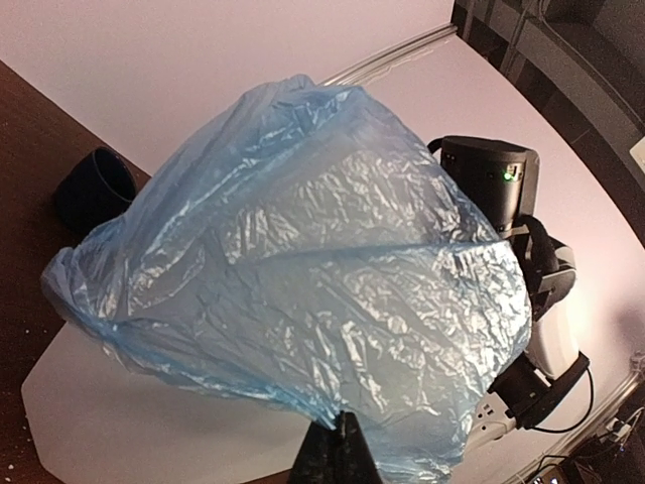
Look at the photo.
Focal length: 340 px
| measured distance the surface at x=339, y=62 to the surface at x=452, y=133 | 334 mm. |
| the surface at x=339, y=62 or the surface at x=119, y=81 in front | The surface at x=119, y=81. |
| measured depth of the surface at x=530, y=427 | 357 mm. |
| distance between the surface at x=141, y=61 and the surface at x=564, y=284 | 682 mm. |
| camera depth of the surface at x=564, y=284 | 221 mm. |
